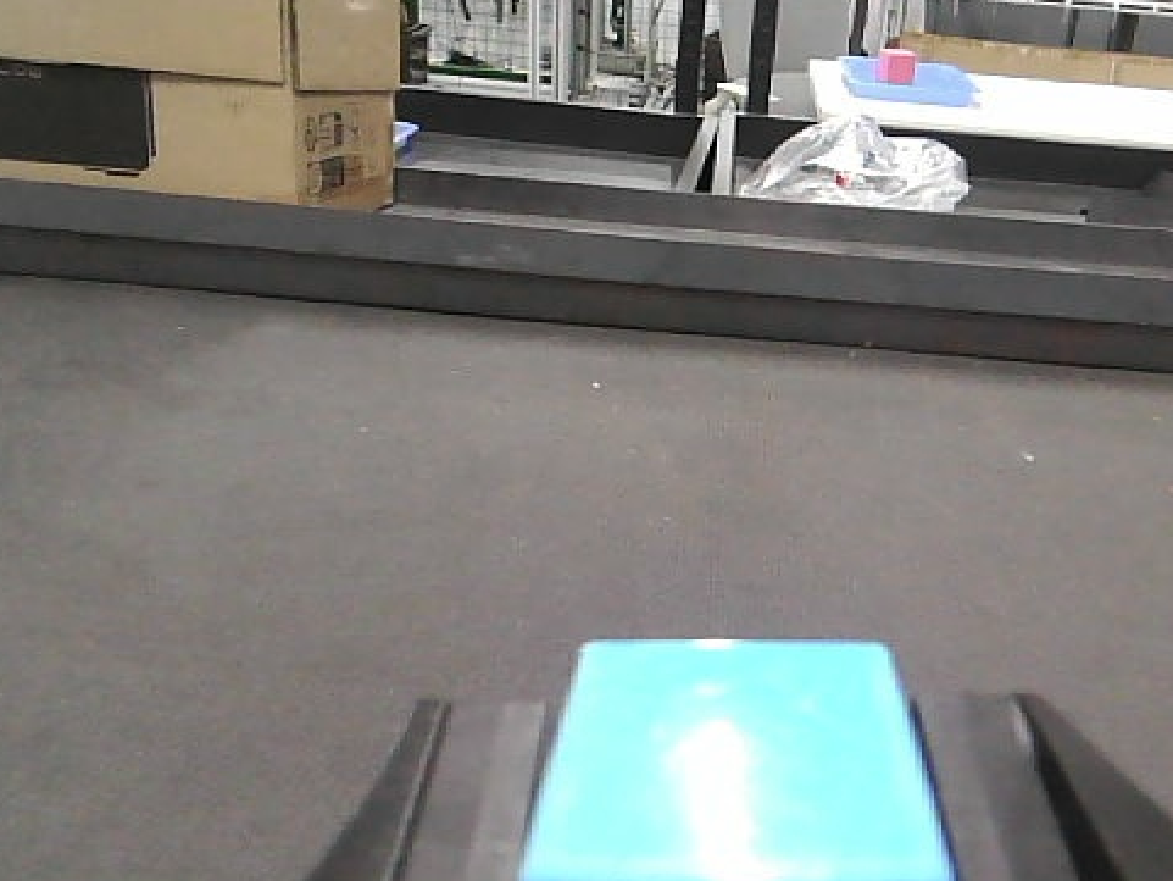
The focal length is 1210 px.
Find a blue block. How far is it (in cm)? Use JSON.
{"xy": [737, 874], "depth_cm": 8.3}
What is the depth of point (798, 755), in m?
0.094
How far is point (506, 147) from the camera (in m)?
1.636
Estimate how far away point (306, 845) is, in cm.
46.3
